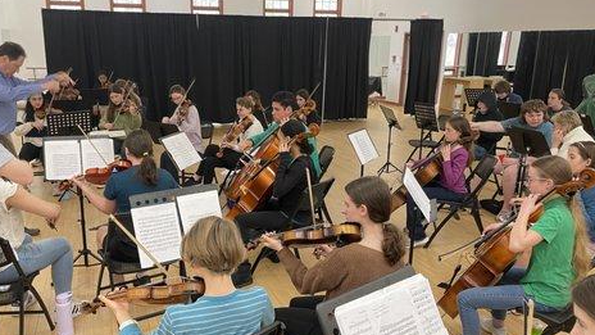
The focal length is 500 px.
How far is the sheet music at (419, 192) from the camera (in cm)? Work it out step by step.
Endpoints: (403, 172), (434, 218)
True size ≈ 37.7 cm
Size in the image = √((434 - 403)² + (218 - 172)²) = 55 px
Distance = focal length · true size / size in the image = 500 · 37.7 / 55 = 342.7 cm
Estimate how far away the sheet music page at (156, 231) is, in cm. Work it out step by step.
Endpoints: (152, 204), (164, 264)
True size ≈ 35.6 cm
Size in the image = √((164 - 152)² + (264 - 204)²) = 61 px
Distance = focal length · true size / size in the image = 500 · 35.6 / 61 = 291.8 cm
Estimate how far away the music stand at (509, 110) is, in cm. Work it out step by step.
Endpoints: (498, 107), (520, 107)
True size ≈ 30.6 cm
Size in the image = 520 - 498 = 22 px
Distance = focal length · true size / size in the image = 500 · 30.6 / 22 = 695.5 cm
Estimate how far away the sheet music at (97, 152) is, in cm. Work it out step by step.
Endpoints: (97, 137), (97, 168)
True size ≈ 27.0 cm
Size in the image = 168 - 137 = 31 px
Distance = focal length · true size / size in the image = 500 · 27.0 / 31 = 435.5 cm
